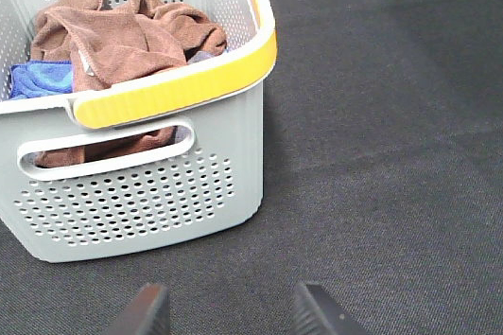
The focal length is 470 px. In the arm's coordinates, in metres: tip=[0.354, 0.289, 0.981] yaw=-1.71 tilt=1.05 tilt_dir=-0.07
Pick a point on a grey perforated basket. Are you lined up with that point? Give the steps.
Grey perforated basket: at (130, 191)
Where the gripper would land, going straight down: below the image
Offset right in the image ≈ -0.089 m
Offset up in the image ≈ 0.177 m
Image right, in the arm's axes = (cos(yaw), sin(yaw)) = (cos(-1.71), sin(-1.71)) = (-0.139, -0.990)
Image up, in the arm's axes = (-sin(yaw), cos(yaw)) = (0.990, -0.139)
Move = offset right · image right + offset up · image up = -0.089 · (-0.139, -0.990) + 0.177 · (0.990, -0.139) = (0.188, 0.064) m
New position = tip + move = (0.354, 0.289) + (0.188, 0.064) = (0.542, 0.353) m
Length of the move = √(0.188² + 0.064²) = 0.199 m
Lined up (within 0.02 m)? 0.199 ≥ 0.02, so no
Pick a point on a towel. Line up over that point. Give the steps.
Towel: at (121, 41)
Where the gripper would land, going straight down: below the image
Offset right in the image ≈ -0.129 m
Offset up in the image ≈ 0.396 m
Image right, in the arm's axes = (cos(yaw), sin(yaw)) = (cos(-1.71), sin(-1.71)) = (-0.139, -0.990)
Image up, in the arm's axes = (-sin(yaw), cos(yaw)) = (0.990, -0.139)
Move = offset right · image right + offset up · image up = -0.129 · (-0.139, -0.990) + 0.396 · (0.990, -0.139) = (0.410, 0.073) m
New position = tip + move = (0.354, 0.289) + (0.410, 0.073) = (0.764, 0.362) m
Length of the move = √(0.410² + 0.073²) = 0.416 m
Lined up to begin with (within 0.02 m)? 0.416 ≥ 0.02, so no
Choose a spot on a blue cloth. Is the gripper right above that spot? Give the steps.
Blue cloth: at (39, 79)
Where the gripper would land, going straight down: below the image
Offset right in the image ≈ -0.213 m
Offset up in the image ≈ 0.353 m
Image right, in the arm's axes = (cos(yaw), sin(yaw)) = (cos(-1.71), sin(-1.71)) = (-0.139, -0.990)
Image up, in the arm's axes = (-sin(yaw), cos(yaw)) = (0.990, -0.139)
Move = offset right · image right + offset up · image up = -0.213 · (-0.139, -0.990) + 0.353 · (0.990, -0.139) = (0.379, 0.162) m
New position = tip + move = (0.354, 0.289) + (0.379, 0.162) = (0.733, 0.451) m
Length of the move = √(0.379² + 0.162²) = 0.412 m
Lined up (within 0.02 m)? 0.412 ≥ 0.02, so no
